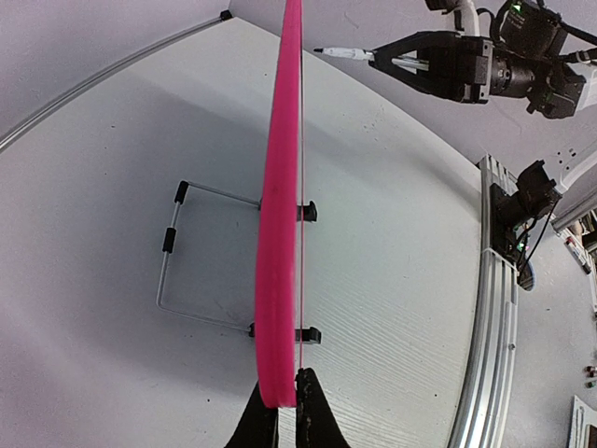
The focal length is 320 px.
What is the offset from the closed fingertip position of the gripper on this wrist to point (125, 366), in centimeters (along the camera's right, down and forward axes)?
(-15.7, 8.8, 15.7)

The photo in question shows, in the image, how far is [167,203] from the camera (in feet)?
1.17

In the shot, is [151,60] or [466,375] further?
[151,60]

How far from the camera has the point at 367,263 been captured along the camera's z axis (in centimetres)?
40.8

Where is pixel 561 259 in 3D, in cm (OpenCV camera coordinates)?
(70.7, 10.9, 61.7)

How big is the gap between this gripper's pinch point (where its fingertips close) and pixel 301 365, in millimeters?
238

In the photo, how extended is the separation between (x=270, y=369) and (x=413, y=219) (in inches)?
18.73

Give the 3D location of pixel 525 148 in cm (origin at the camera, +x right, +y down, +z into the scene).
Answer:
(57.1, -16.8, 61.4)

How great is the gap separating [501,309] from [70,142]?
70.5cm

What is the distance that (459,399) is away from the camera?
1.127ft

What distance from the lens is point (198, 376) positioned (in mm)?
271

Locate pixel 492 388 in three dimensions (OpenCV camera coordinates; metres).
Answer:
(0.298, 0.250, 0.355)

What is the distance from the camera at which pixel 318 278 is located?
14.65 inches

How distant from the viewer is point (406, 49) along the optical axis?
0.820ft

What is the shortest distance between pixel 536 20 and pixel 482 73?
10.2 centimetres

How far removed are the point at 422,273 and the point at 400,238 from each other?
6.1cm

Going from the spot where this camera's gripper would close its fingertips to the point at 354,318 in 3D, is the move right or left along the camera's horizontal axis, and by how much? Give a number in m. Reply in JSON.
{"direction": "right", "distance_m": 0.075}

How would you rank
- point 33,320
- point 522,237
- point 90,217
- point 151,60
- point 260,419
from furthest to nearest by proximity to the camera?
point 522,237
point 151,60
point 90,217
point 33,320
point 260,419

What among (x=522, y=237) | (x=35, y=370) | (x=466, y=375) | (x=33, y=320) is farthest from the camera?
(x=522, y=237)

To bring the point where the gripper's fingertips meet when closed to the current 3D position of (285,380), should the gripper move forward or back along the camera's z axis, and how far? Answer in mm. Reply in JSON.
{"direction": "back", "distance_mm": 38}

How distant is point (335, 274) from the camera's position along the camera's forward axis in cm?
38.3

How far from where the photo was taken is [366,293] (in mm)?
384

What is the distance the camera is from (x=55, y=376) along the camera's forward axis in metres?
0.22

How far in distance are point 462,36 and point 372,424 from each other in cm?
41.3

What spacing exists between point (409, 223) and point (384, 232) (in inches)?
2.30

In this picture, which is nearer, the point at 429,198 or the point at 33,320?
the point at 33,320

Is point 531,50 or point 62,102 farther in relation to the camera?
point 62,102
